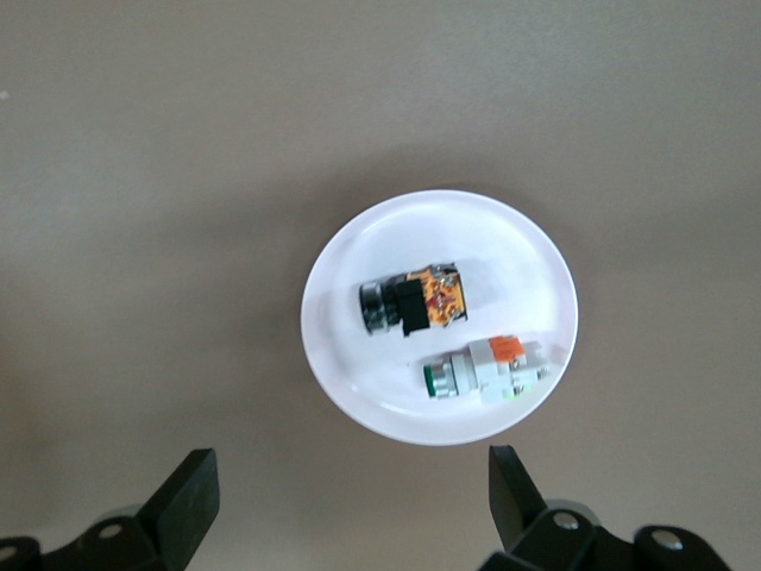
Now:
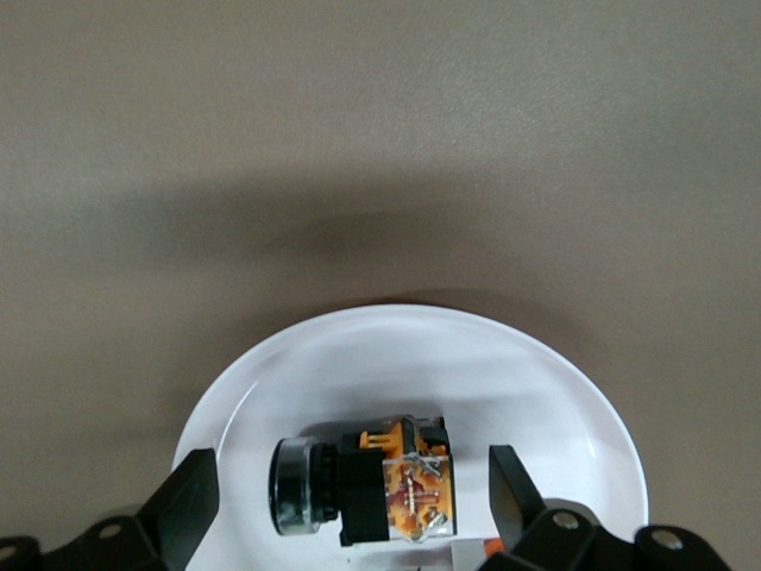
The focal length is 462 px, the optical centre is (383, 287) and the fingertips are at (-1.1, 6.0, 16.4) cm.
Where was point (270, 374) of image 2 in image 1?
[347, 252]
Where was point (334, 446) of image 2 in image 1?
[393, 282]
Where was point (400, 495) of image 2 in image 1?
[433, 300]
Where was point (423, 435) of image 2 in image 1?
[442, 268]
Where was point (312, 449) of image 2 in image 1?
[380, 286]
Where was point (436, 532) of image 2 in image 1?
[456, 320]
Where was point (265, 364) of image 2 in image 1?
[345, 244]
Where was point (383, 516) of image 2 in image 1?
[425, 314]
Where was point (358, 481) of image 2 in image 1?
[408, 294]
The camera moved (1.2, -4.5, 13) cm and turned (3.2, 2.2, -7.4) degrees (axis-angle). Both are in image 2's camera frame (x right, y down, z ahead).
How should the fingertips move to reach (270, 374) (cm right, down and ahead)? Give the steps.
Same point in image 1: (347, 252)
Lens distortion: small
With the camera's turn undone = (347, 252) rotated by (-3.2, -2.2, 7.4) degrees = (332, 272)
Disparity in y = 272 − 374 = -102 px
Pixels from centre = 272 − 287 = -15 px
Depth = (focal length × move down − pixels from centre × move ahead) ÷ disparity = (462 × (-4.5) − (-15) × 13) ÷ (-102) = (-2079 − (-195)) ÷ (-102) = -1884 ÷ (-102) = 18.5 cm
Right of the camera = (x − centre x) × depth ÷ focal length = (270 − 383) × 18.5 ÷ 462 = -4.5 cm
Down from the camera = (y − centre y) × depth ÷ focal length = (374 − 287) × 18.5 ÷ 462 = 3.5 cm
From the fingertips = (right, down, depth) − fingertips = (-4.5, 3.5, 18.5) − (-1.1, 6.0, 16.4) = (-3.4, -2.5, 2.1) cm
Would the fingertips close on that exact spot? no
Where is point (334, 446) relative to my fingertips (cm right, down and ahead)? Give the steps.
Same point in image 1: (393, 282)
Lens distortion: small
With the camera's turn undone = (393, 282) rotated by (-3.2, -2.2, 7.4) degrees = (374, 308)
Disparity in y = 308 − 446 = -138 px
Pixels from centre = 308 − 287 = 21 px
Depth = (focal length × move down − pixels from centre × move ahead) ÷ disparity = (462 × (-4.5) − 21 × 13) ÷ (-138) = (-2079 − 273) ÷ (-138) = -2352 ÷ (-138) = 17.0 cm
Right of the camera = (x − centre x) × depth ÷ focal length = (334 − 383) × 17.0 ÷ 462 = -1.8 cm
Down from the camera = (y − centre y) × depth ÷ focal length = (446 − 287) × 17.0 ÷ 462 = 5.9 cm
From the fingertips = (right, down, depth) − fingertips = (-1.8, 5.9, 17.0) − (-1.1, 6.0, 16.4) = (-0.7, -0.1, 0.6) cm
Would the fingertips close on that exact spot? maybe
